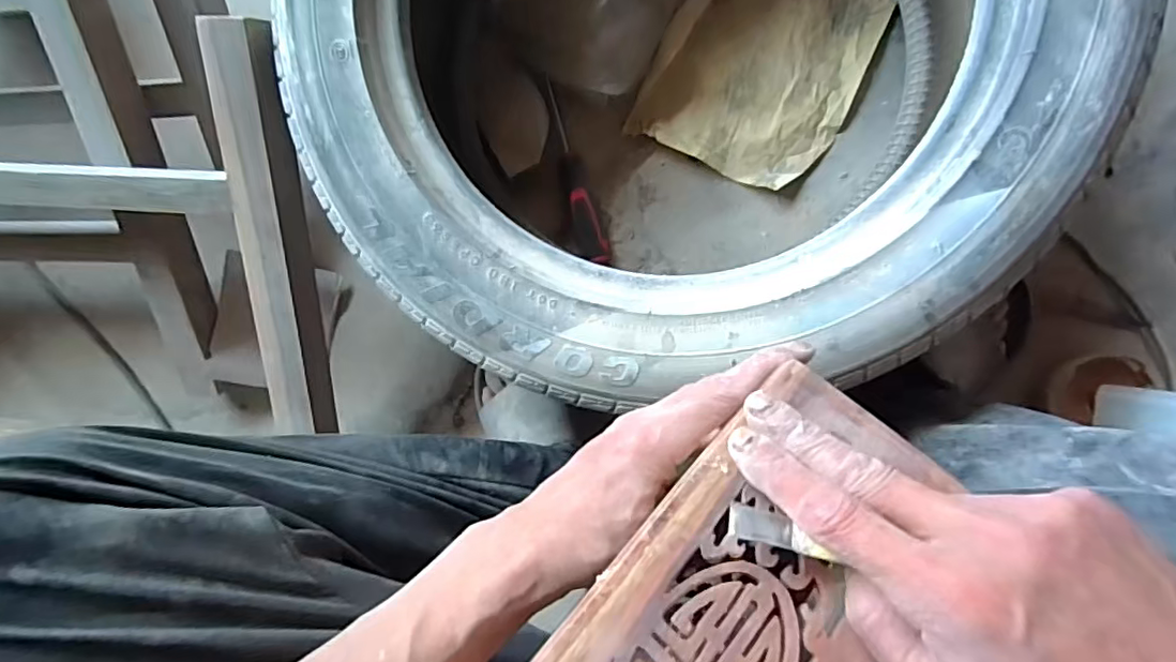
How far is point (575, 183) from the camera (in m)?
0.61
